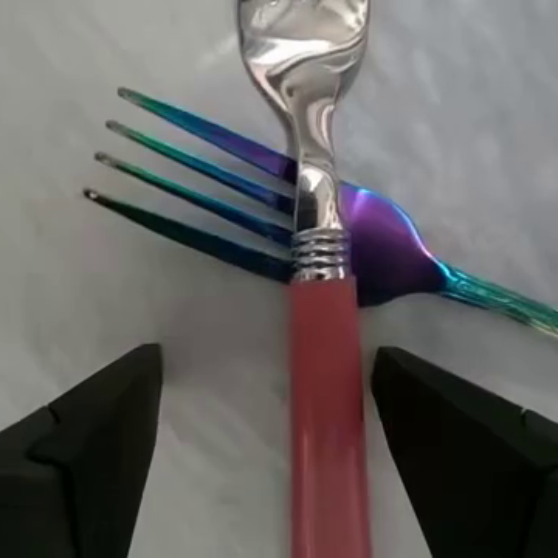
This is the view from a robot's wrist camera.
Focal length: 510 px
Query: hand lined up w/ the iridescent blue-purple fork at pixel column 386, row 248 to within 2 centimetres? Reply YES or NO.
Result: NO.
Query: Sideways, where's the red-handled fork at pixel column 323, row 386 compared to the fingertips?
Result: Right by 0.9 centimetres.
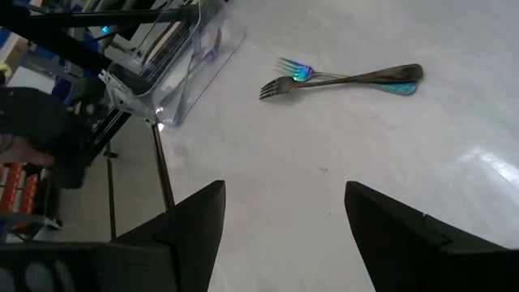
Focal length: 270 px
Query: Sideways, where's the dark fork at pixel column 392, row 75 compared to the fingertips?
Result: Right by 12.3 centimetres.
